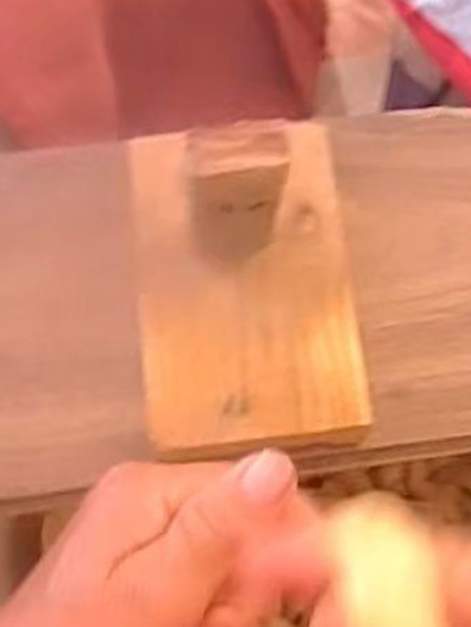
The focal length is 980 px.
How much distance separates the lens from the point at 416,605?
0.231 meters

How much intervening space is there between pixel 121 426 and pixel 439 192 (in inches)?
6.99

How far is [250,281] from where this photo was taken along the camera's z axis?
40.8 centimetres

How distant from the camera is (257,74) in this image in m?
0.811

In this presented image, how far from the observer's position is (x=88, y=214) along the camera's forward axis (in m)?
0.440

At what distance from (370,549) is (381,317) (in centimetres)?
20.4

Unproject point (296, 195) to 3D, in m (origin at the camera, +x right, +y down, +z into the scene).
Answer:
(0.027, -0.052, 0.426)

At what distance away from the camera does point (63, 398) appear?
413mm

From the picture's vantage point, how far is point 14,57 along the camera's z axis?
64.9cm

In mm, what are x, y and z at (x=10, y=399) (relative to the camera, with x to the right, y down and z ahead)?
(-95, 36, 412)

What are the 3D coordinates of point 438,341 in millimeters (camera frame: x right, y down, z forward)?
(89, 12, 429)

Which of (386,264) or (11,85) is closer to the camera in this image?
(386,264)

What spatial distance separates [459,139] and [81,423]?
0.216 metres

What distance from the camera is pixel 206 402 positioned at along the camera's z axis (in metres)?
0.393

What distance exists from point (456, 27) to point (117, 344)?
399mm

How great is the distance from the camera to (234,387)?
39.5 cm

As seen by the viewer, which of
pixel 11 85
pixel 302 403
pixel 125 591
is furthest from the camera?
pixel 11 85

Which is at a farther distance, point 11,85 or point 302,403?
point 11,85

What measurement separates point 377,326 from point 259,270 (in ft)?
0.198

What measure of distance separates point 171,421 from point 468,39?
41.6 centimetres

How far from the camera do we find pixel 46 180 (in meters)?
0.448

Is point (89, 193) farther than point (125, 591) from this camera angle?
Yes

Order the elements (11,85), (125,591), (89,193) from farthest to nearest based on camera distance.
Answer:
1. (11,85)
2. (89,193)
3. (125,591)
